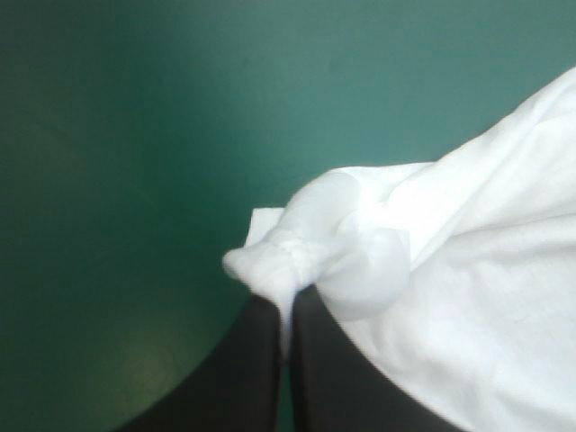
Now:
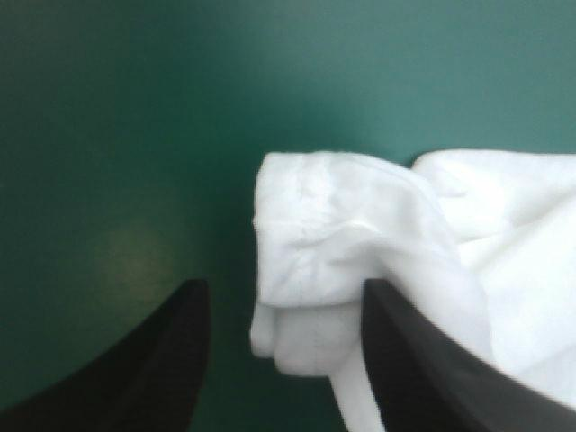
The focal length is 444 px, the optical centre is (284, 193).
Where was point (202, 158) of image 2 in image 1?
[201, 187]
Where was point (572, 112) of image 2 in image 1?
[397, 139]
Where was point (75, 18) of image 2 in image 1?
[130, 119]
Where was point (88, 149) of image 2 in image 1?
[136, 189]
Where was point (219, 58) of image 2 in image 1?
[208, 132]
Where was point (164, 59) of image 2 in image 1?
[178, 136]
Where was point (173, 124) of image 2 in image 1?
[184, 170]
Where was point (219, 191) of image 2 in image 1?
[211, 205]
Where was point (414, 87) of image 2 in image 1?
[313, 136]
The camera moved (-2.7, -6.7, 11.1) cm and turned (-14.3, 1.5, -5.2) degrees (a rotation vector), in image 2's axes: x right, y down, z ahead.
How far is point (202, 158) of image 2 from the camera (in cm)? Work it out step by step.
In image 1: (201, 187)
Lens distortion: small
Corrected for the turn = (201, 187) rotated by (14.3, -1.5, 5.2) degrees = (192, 65)
Shift in y = 65 − 158 = -93 px
Pixels from centre = 65 − 193 = -128 px
Depth = (focal length × move down − pixels from centre × move ahead) / shift = (444 × (-6.7) − (-128) × 11.1) / (-93) = (-2974.8 − (-1420.8)) / (-93) = -1554 / (-93) = 16.7 cm
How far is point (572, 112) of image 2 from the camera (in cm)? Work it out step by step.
In image 1: (397, 139)
Lens distortion: small
Corrected for the turn = (397, 139) rotated by (14.3, -1.5, 5.2) degrees = (401, 32)
Shift in x = 401 − 572 = -171 px
Pixels from centre = 401 − 284 = 117 px
Depth = (focal length × move right − pixels from centre × move ahead) / shift = (444 × (-2.7) − 117 × 11.1) / (-171) = (-1198.8 − 1298.7) / (-171) = -2497.5 / (-171) = 14.6 cm
